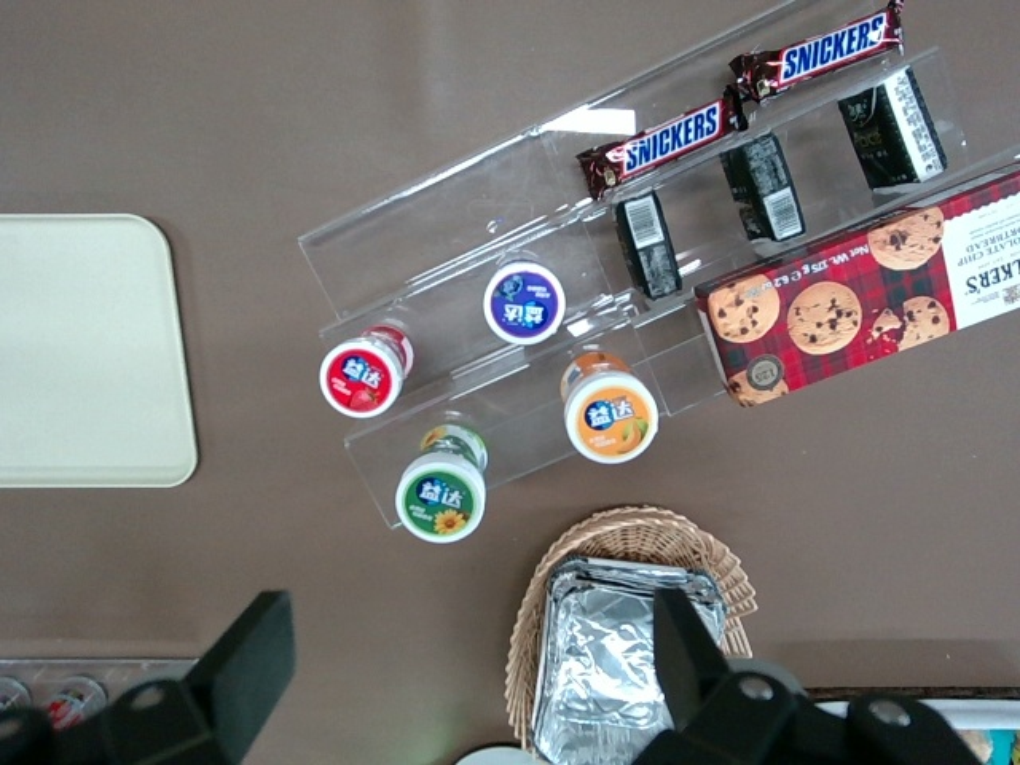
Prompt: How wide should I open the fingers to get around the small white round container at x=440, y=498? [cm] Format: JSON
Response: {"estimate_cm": 5.3}

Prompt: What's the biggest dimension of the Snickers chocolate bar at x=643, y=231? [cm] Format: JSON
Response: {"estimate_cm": 7.1}

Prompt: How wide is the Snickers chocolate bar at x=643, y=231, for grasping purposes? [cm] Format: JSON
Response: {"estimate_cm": 3.2}

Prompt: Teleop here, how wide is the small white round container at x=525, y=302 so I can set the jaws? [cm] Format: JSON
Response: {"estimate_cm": 5.1}

